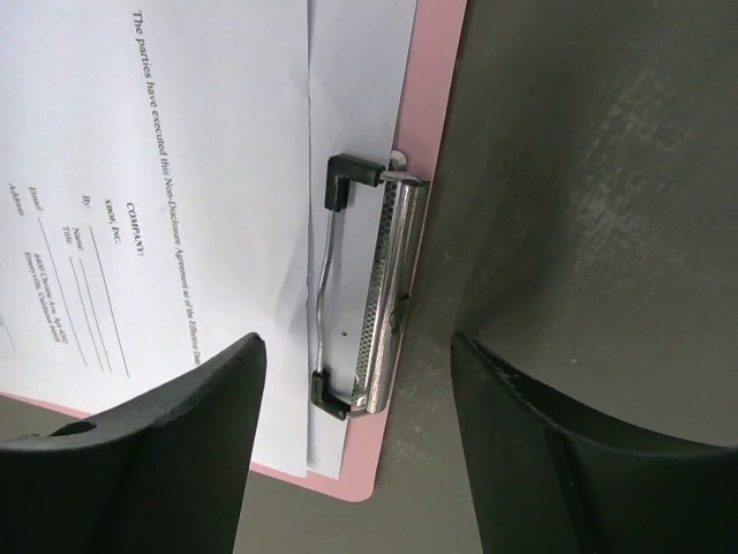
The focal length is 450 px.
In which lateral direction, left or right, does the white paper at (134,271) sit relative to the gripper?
left
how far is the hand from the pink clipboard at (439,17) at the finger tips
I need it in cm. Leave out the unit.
9.5
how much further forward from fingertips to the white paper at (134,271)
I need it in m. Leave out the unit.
0.030
